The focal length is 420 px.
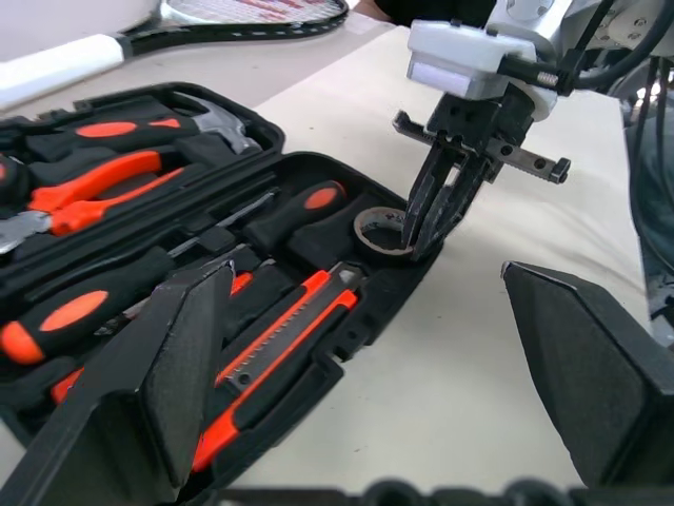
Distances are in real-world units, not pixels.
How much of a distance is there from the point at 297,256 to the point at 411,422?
11.0 centimetres

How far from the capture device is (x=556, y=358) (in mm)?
80

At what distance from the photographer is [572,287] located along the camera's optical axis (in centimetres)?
7.8

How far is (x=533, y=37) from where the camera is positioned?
20.2 centimetres

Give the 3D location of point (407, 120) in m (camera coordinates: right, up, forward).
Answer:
(0.045, 0.087, 0.270)

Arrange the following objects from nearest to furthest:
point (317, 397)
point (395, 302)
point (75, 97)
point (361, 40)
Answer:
1. point (317, 397)
2. point (395, 302)
3. point (75, 97)
4. point (361, 40)

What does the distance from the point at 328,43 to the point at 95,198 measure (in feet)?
1.30

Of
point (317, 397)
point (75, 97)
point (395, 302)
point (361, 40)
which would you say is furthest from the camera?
point (361, 40)

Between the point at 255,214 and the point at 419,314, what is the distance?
0.399ft

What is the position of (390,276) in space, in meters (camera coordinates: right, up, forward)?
(0.031, -0.013, 0.248)

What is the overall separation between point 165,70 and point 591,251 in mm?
408

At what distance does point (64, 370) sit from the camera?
0.17 meters

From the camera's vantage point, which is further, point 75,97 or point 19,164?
point 75,97

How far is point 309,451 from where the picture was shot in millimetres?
185

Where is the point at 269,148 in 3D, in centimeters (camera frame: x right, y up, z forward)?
(-5.4, 8.5, 33.0)

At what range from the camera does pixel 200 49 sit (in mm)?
440

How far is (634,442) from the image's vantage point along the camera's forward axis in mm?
61

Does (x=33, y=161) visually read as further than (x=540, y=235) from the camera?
No

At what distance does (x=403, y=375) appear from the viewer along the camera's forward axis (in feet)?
0.73

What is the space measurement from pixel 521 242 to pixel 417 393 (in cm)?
17.1

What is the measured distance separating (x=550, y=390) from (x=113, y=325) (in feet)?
0.60

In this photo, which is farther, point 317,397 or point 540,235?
point 540,235

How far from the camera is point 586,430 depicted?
7.1 centimetres
